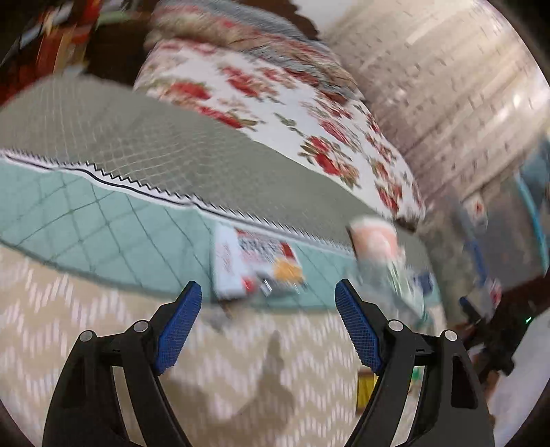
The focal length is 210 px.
1. Where in the image can you see the teal quilt?
column 103, row 227
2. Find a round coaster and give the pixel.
Not in the image.
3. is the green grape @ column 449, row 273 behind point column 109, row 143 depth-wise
Green grape not found.
4. How far away does point column 251, row 371 sit from the point where this was shot?
13.5 centimeters.
5. If I'm looking through this camera, how far away is point column 403, row 144?
116.2 centimeters.
